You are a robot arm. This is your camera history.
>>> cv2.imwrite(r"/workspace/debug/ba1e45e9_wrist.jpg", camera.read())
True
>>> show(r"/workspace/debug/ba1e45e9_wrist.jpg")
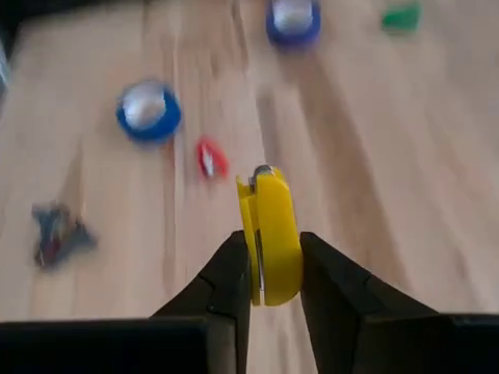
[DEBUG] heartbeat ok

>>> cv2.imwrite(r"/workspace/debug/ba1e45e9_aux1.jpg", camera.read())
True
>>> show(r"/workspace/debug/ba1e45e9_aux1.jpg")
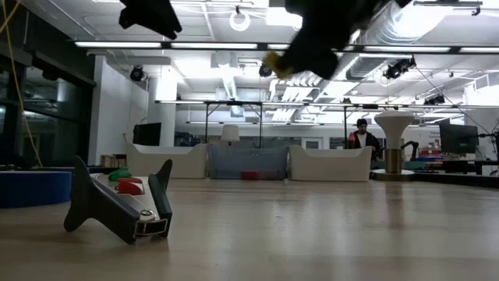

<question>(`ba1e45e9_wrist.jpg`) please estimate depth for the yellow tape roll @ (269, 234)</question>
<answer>9.4 centimeters</answer>
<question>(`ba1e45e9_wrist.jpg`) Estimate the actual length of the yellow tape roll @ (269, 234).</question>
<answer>4.0 centimeters</answer>
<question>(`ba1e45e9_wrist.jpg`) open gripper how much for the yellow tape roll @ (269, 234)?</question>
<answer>1.5 centimeters</answer>
